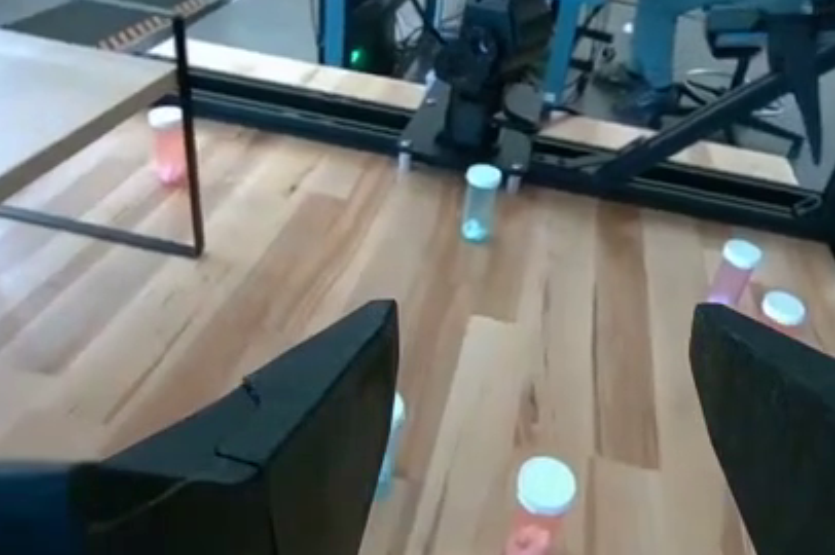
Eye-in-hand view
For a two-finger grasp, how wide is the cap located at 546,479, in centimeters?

2.6 cm

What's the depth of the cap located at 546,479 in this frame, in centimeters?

30.2 cm

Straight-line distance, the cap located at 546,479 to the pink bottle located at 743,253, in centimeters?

26.1 cm

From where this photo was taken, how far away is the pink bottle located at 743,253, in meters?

0.488 m

